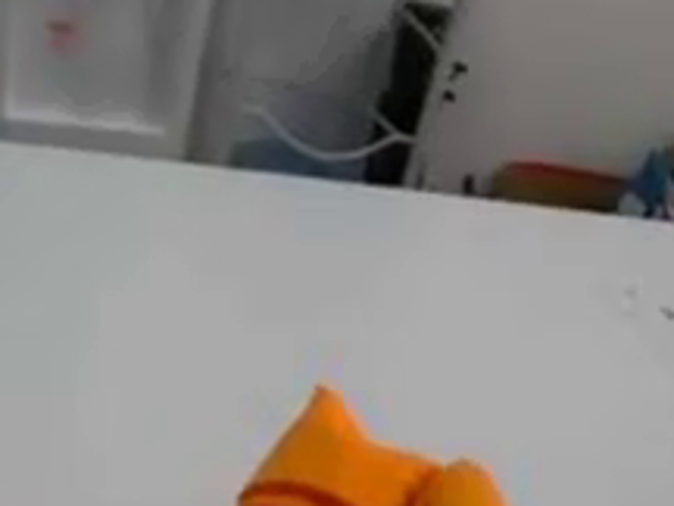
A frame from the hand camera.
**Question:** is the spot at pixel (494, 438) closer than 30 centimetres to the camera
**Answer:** No.

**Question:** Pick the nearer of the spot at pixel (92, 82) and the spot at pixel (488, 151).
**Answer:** The spot at pixel (92, 82).

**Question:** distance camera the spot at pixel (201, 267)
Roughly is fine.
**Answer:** 55 centimetres.

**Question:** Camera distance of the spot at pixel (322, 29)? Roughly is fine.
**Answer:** 200 centimetres.

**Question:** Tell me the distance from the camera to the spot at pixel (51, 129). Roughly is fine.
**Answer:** 156 centimetres.

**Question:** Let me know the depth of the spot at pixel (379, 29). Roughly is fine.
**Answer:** 203 centimetres.

